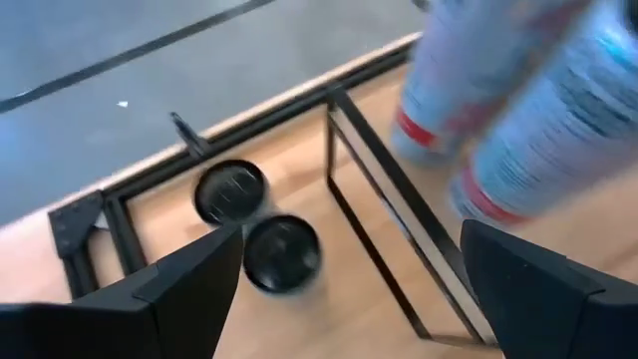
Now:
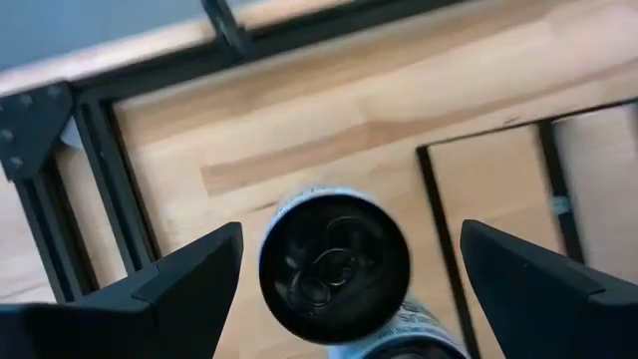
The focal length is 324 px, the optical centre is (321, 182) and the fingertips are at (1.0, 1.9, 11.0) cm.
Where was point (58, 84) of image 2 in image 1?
[94, 193]
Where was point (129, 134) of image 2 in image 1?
[137, 216]
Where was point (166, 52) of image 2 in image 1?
[159, 161]
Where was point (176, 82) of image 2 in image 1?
[166, 179]
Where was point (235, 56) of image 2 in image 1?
[199, 156]
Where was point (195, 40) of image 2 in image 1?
[176, 151]
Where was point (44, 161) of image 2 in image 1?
[82, 241]
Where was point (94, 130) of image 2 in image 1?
[115, 216]
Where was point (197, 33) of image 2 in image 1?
[177, 148]
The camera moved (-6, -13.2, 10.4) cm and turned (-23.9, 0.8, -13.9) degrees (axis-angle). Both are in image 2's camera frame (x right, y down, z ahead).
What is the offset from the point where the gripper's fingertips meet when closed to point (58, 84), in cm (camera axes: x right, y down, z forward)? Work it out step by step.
In image 1: (94, 193)
Lens distortion: small
Without the rotation = (94, 193) rotated by (23.9, -0.8, 13.9) degrees = (82, -14)
Parallax in y = -14 - 84 = -98 px
Pixels from centre = -14 - 182 = -196 px
Depth = (focal length * move down - pixels from centre * move ahead) / parallax = (324 * (-13.2) - (-196) * 10.4) / (-98) = (-4276.8 - (-2038.4)) / (-98) = -2238.4 / (-98) = 22.8 cm
Right of the camera ≈ -18.7 cm
Down from the camera ≈ -7.0 cm
From the fingertips = (right, down, depth) - fingertips = (-18.7, -7.0, 22.8) - (1.0, 1.9, 11.0) = (-19.7, -8.9, 11.8) cm
Between the fingers? no
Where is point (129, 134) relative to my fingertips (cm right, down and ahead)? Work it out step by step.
In image 1: (137, 216)
Lens distortion: small
Without the rotation = (137, 216) rotated by (23.9, -0.8, 13.9) degrees = (131, 27)
Parallax in y = 27 - 134 = -107 px
Pixels from centre = 27 - 182 = -155 px
Depth = (focal length * move down - pixels from centre * move ahead) / parallax = (324 * (-13.2) - (-155) * 10.4) / (-107) = (-4276.8 - (-1612)) / (-107) = -2664.8 / (-107) = 24.9 cm
Right of the camera ≈ -14.9 cm
Down from the camera ≈ -3.8 cm
From the fingertips = (right, down, depth) - fingertips = (-14.9, -3.8, 24.9) - (1.0, 1.9, 11.0) = (-15.9, -5.7, 13.9) cm
Between the fingers? no
